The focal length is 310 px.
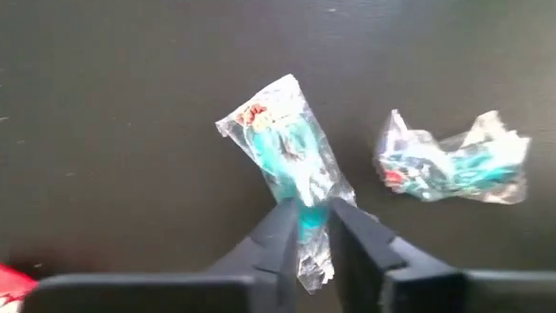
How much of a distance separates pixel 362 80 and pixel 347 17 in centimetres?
2.7

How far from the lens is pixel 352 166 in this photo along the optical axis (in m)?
0.12

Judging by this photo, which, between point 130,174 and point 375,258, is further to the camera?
point 130,174

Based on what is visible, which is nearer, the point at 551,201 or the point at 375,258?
the point at 375,258

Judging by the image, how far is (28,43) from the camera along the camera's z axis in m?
0.13

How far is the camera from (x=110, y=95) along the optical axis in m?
0.13

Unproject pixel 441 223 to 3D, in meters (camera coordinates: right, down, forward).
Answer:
(0.065, 0.027, 0.120)

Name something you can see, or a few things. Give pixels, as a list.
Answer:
- clear wrapper (287, 147)

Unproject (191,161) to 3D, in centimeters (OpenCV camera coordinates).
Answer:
(-3.5, 0.2, 12.4)

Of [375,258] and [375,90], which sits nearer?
[375,258]

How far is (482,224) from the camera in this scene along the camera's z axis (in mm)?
119

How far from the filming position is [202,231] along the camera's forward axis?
12.2 centimetres

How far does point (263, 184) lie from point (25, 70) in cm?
10.8

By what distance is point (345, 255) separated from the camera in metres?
0.08

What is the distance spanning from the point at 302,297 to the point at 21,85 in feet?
0.47

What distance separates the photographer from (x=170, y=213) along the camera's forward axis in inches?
4.83

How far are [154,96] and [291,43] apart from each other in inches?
2.35

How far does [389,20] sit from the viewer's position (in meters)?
0.12
